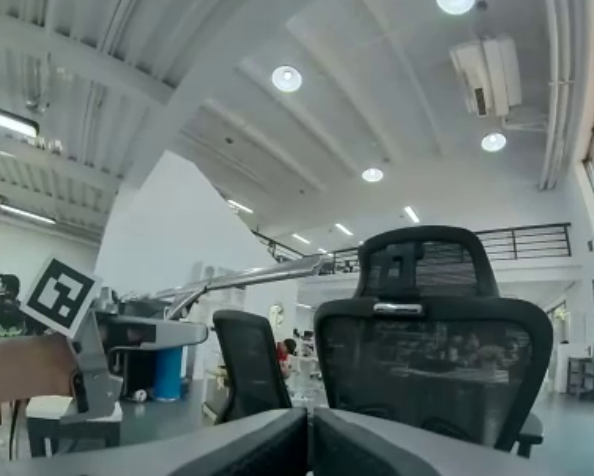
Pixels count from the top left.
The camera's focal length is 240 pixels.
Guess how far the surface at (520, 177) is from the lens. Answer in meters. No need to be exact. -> In this image, the depth of the surface at (520, 177) is roughly 4.16 m.
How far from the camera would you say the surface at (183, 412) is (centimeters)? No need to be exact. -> Along the camera's viewing axis, the surface at (183, 412) is 178 cm out.
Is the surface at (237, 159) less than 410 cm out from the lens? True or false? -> false
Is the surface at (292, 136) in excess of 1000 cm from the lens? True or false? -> false
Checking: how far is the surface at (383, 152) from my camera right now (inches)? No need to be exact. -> The surface at (383, 152) has a depth from the camera of 242 in.
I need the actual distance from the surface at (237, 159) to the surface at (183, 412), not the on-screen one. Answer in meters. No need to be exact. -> Taking depth into account, the surface at (237, 159) and the surface at (183, 412) are 6.17 m apart.
